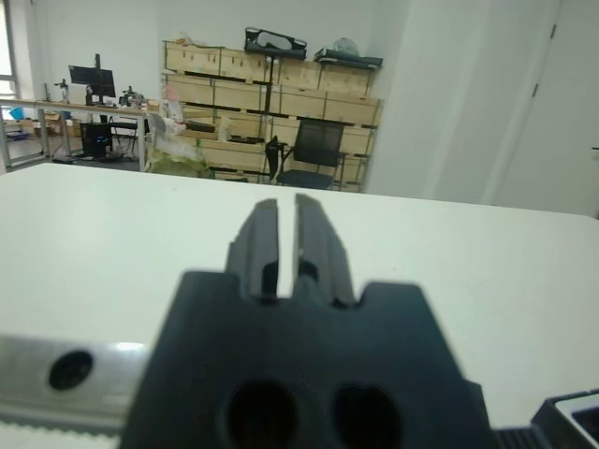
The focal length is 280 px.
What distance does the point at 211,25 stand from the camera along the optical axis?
283.3cm

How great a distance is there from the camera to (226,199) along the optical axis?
0.510m

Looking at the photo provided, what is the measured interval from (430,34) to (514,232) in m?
2.431

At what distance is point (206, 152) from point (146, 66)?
148.3 cm

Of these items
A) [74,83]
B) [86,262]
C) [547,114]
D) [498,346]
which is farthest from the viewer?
[74,83]

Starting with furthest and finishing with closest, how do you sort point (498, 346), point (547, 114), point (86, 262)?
point (547, 114)
point (86, 262)
point (498, 346)

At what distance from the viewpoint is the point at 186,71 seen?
2.553 meters

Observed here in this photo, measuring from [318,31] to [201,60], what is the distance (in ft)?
4.088

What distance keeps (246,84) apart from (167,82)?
0.750 metres

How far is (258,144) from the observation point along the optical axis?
2.701 meters

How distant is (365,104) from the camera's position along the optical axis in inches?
101.69

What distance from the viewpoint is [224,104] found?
8.626ft

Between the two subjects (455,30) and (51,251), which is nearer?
(51,251)

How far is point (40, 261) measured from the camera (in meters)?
0.263

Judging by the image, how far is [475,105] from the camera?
235.9cm

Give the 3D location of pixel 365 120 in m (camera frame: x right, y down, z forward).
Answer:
(0.782, -1.005, 2.625)

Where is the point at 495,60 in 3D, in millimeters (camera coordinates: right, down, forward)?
(1760, -1373, 2246)

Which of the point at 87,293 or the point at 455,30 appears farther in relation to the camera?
the point at 455,30

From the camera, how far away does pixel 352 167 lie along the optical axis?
9.019 feet

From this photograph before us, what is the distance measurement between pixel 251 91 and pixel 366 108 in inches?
43.04

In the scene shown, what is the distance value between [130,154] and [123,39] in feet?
4.241

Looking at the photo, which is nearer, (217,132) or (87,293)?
(87,293)

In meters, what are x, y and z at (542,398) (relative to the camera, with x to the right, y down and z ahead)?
(0.175, 0.117, 0.179)
